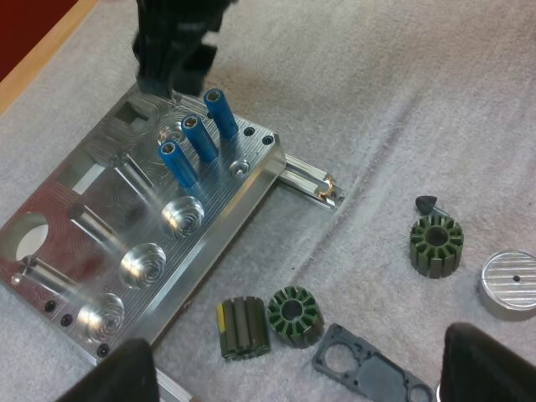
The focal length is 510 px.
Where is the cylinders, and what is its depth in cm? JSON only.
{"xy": [198, 139], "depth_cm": 42.2}
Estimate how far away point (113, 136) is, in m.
0.486
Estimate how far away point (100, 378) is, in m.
0.079
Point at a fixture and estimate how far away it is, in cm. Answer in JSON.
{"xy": [125, 243], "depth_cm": 42.8}
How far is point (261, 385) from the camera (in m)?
0.397
